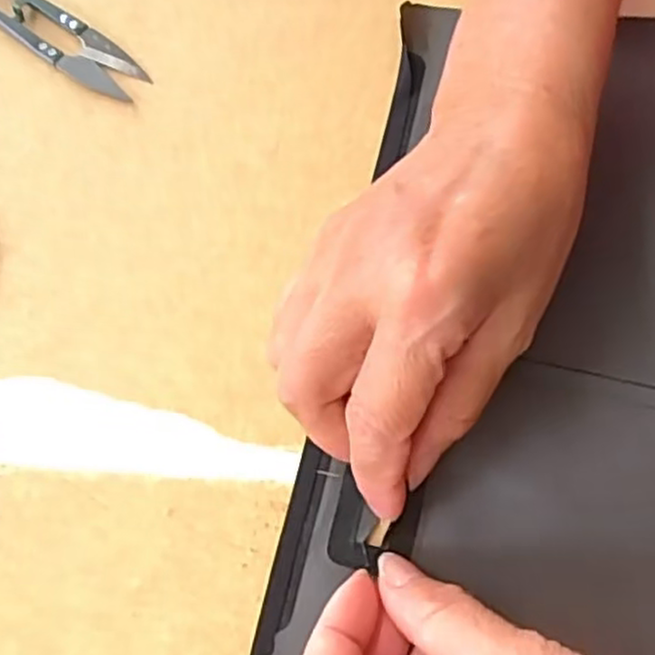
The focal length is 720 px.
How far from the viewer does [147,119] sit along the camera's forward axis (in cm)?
29.2

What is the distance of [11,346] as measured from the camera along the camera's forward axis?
266mm

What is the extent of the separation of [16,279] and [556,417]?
0.683ft

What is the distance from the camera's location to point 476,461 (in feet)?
0.850

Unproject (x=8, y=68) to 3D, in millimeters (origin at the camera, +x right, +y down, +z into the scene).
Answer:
(-135, -109, 296)

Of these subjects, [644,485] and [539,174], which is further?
[644,485]

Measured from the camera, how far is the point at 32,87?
0.967ft

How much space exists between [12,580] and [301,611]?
3.91 inches

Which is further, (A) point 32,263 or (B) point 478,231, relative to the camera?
(A) point 32,263

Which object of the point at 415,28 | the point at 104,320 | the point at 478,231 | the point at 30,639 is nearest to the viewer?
the point at 478,231

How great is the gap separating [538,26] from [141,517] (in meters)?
0.212

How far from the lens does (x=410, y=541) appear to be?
0.253 meters

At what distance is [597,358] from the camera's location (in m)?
0.268

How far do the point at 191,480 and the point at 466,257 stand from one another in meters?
0.127

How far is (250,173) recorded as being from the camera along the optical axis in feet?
0.939

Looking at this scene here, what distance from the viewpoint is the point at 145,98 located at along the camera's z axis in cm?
29.4

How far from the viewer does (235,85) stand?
29.7 centimetres

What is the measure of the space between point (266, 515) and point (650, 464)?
0.451 ft

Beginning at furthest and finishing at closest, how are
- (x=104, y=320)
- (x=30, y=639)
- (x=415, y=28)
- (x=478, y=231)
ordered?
(x=415, y=28) → (x=104, y=320) → (x=30, y=639) → (x=478, y=231)

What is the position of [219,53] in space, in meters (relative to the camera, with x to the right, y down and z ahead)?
(-0.046, -0.117, 0.303)

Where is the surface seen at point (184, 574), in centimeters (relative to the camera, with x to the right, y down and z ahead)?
(-4.9, 8.5, 25.0)

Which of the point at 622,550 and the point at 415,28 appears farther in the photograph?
the point at 415,28

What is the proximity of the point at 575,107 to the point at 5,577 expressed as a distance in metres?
0.245
